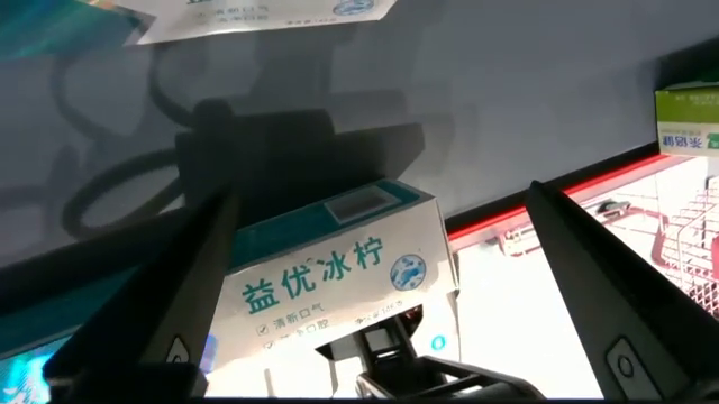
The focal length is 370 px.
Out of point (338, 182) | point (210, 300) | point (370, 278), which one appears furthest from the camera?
point (338, 182)

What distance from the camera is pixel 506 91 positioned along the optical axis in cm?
17.3

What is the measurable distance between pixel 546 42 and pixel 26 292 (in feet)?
0.806

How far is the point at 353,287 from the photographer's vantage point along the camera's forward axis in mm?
125

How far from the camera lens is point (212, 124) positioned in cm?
14.2

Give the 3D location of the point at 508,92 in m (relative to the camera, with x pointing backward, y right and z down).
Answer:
(-0.173, 0.070, -0.055)

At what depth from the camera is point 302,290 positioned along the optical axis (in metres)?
0.120

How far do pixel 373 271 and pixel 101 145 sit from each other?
0.356 feet

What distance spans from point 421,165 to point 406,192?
32 mm

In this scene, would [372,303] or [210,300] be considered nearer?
[210,300]

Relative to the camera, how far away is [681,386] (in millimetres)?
66

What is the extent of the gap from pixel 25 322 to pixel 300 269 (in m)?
0.099

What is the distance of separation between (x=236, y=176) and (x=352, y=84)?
6.1 cm

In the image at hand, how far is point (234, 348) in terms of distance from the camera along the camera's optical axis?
0.386 feet

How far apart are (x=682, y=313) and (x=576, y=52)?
14.8 cm

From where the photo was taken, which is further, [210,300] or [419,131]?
[419,131]

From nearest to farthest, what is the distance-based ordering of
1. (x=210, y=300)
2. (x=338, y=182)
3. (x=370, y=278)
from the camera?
(x=210, y=300) < (x=370, y=278) < (x=338, y=182)

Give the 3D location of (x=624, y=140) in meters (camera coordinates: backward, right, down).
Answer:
(-0.205, 0.147, -0.039)

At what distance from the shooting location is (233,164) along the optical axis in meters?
0.149

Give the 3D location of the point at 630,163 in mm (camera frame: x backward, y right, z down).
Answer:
(-214, 158, -27)

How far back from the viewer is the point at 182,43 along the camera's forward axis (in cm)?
13.0

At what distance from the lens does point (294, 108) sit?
0.149 m
